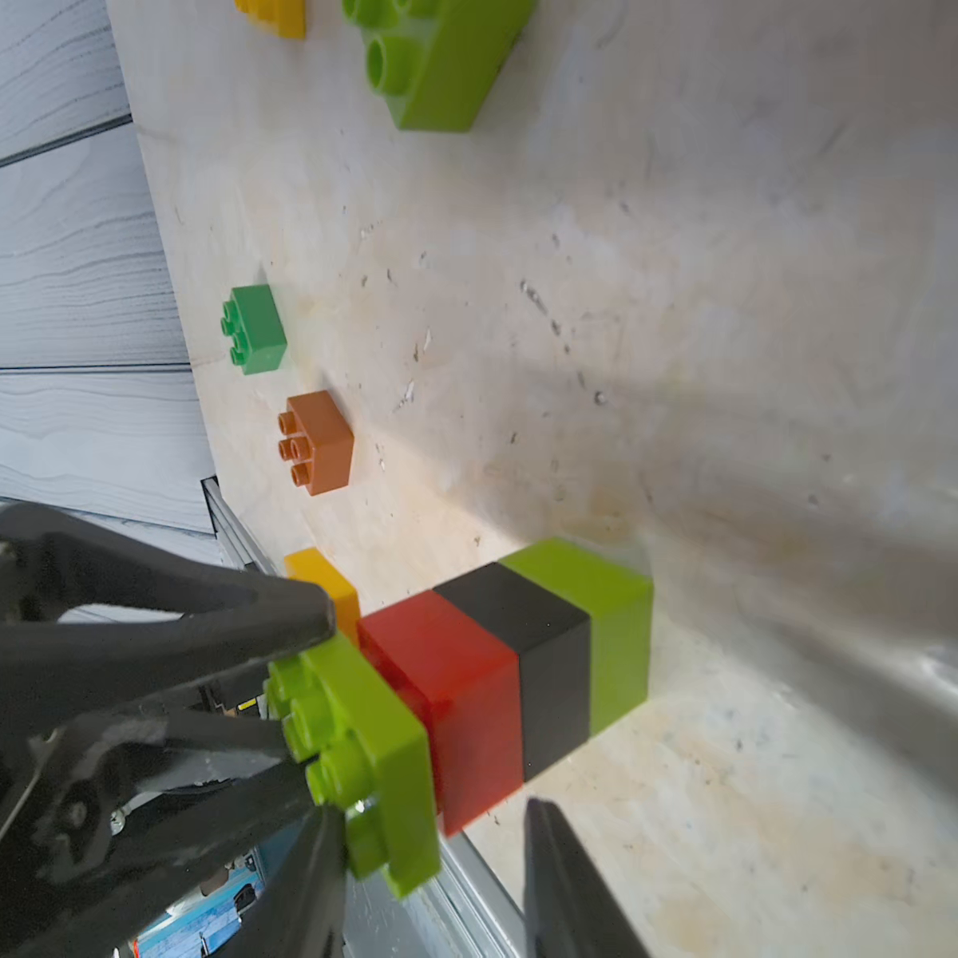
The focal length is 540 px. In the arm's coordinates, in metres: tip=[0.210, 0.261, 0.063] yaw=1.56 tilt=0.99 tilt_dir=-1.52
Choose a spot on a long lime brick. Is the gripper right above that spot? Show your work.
Long lime brick: pixel (388, 748)
Spot straight below the gripper: (448, 812)
Offset right in the picture ≈ -0.002 m
Offset up in the picture ≈ 0.020 m
Picture right, in the arm's axes = (cos(yaw), sin(yaw)) = (cos(1.56), sin(1.56)) = (0.011, 1.000)
Picture up, in the arm's axes = (-sin(yaw), cos(yaw)) = (-1.000, 0.011)
Move = offset right × picture right + offset up × picture up = -0.002 × (0.011, 1.000) + 0.020 × (-1.000, 0.011) = (-0.020, -0.002) m
Target = tip + move = (0.210, 0.261) + (-0.020, -0.002) = (0.190, 0.259) m
Distance to move = √((-0.020)² + (-0.002)²) = 0.02010 m
Lined up (within 0.02 m)? 0.02010 ≥ 0.02, so no
